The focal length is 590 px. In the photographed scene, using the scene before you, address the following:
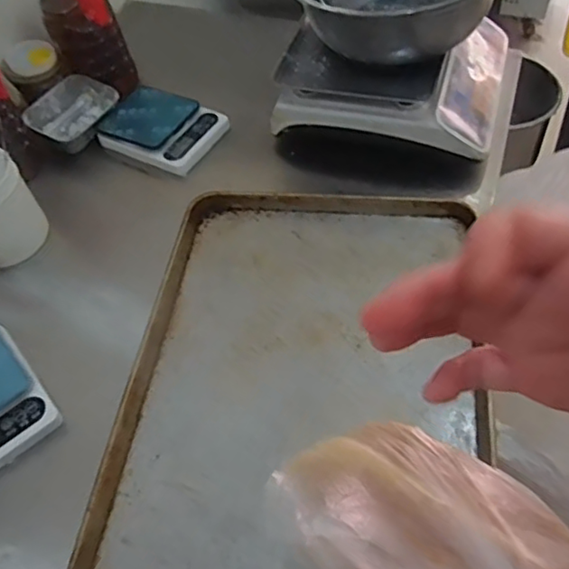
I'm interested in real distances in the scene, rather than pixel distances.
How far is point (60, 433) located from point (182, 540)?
0.689 feet

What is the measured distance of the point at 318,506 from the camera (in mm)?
318

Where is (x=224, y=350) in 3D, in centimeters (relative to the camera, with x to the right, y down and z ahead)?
(-7.3, 8.2, 75.0)

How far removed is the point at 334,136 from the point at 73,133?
0.43m

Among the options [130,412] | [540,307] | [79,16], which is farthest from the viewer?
[79,16]

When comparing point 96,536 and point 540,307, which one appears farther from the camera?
point 96,536

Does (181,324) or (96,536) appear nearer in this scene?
(96,536)

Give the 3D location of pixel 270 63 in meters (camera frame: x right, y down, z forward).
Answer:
(-0.028, -0.471, 1.255)

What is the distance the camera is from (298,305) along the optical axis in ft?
2.53

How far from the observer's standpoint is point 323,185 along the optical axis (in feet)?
3.15

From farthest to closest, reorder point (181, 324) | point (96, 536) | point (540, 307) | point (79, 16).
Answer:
point (79, 16), point (181, 324), point (96, 536), point (540, 307)

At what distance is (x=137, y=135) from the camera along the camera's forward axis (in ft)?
3.07

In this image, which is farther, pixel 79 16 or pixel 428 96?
pixel 79 16

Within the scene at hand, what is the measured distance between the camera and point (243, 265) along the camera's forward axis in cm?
81.4

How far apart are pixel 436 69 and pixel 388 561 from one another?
0.72 m

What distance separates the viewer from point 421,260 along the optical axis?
776 millimetres

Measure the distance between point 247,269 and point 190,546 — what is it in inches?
13.69

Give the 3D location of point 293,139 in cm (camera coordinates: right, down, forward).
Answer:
(1.6, -23.0, 93.3)

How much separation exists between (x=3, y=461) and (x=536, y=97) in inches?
75.76

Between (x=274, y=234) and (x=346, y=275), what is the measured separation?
125 millimetres

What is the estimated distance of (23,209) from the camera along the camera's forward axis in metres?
0.80

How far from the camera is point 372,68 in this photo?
847 mm

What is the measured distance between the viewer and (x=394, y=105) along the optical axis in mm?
836
